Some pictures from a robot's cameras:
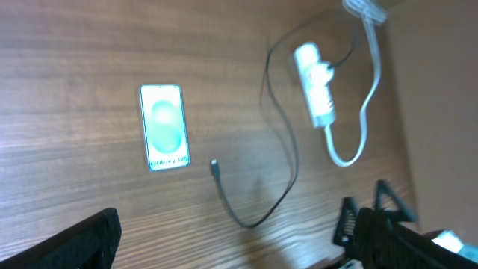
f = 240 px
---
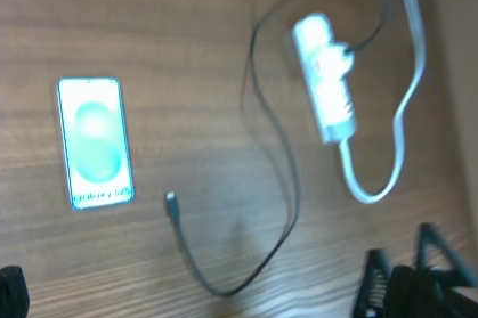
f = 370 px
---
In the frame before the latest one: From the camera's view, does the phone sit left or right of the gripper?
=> Left
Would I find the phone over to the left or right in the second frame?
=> Left
